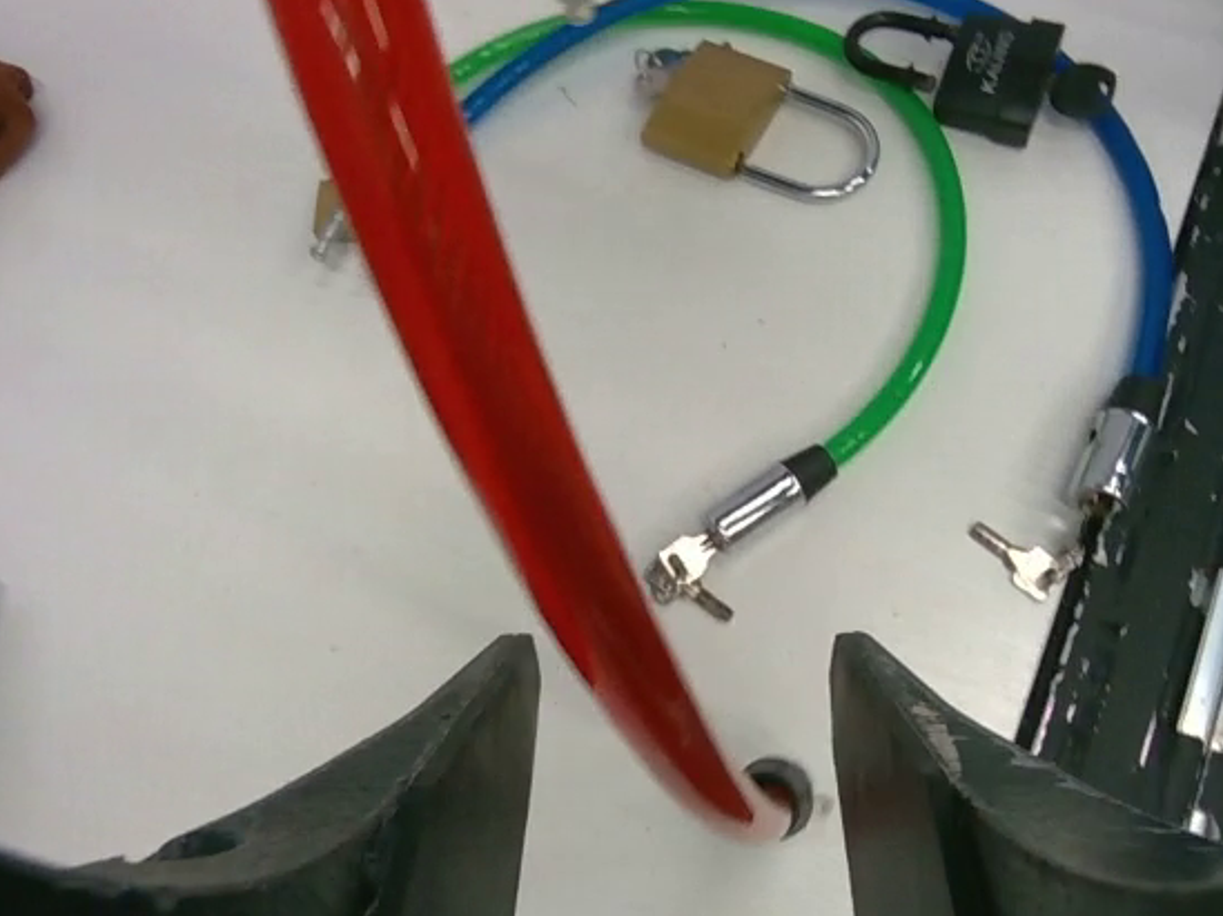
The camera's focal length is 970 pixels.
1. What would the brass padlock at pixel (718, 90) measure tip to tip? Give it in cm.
roughly 13.1 centimetres
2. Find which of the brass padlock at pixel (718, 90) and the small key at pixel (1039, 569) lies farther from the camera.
the brass padlock
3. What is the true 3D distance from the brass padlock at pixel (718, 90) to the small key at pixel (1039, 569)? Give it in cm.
roughly 27.9 centimetres
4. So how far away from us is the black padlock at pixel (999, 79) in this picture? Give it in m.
roughly 0.448 metres
